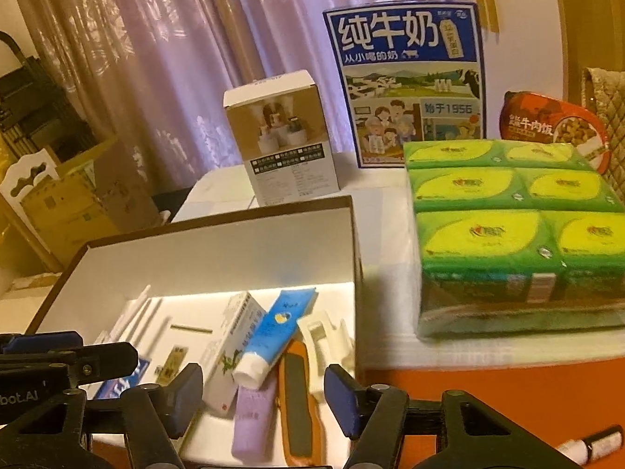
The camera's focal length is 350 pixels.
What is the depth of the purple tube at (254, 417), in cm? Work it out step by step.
True span: about 3.7 cm
Edges: (234, 416), (275, 419)
Span in pixels = sqrt((275 - 234)^2 + (419 - 416)^2) = 41 px
Depth = focal length * true span / span in pixels = 350 * 3.7 / 41 = 31.6 cm
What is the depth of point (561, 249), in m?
0.216
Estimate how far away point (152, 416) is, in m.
0.078
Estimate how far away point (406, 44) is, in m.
0.375
